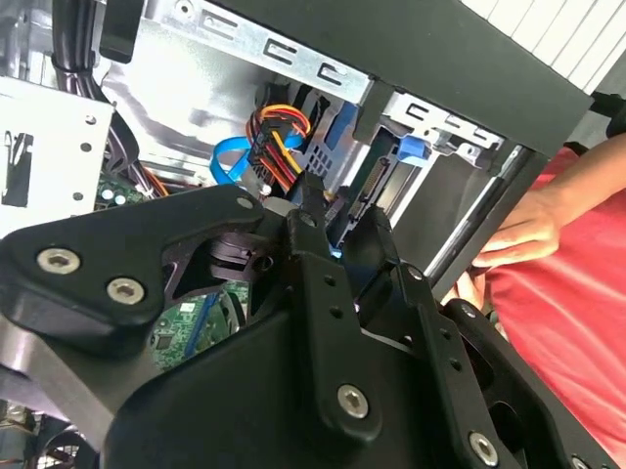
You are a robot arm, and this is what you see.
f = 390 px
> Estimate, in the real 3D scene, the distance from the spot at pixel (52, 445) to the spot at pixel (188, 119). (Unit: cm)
30.1 centimetres.
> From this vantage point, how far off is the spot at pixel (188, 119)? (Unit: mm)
303 millimetres.
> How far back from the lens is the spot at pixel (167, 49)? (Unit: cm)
26.7 centimetres.
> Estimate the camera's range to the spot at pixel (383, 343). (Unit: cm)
9.0 centimetres.
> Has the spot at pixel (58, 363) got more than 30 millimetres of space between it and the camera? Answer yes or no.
Yes.
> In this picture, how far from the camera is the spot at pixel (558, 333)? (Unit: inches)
25.6 inches.
